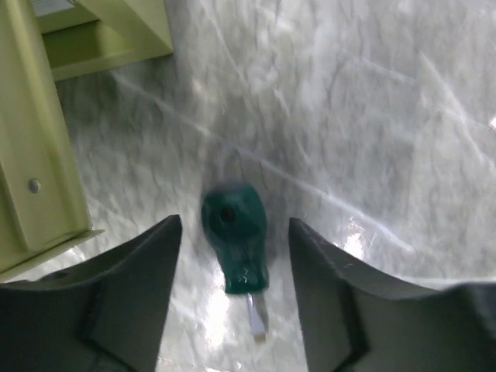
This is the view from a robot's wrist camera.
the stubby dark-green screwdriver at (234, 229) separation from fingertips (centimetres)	0.3
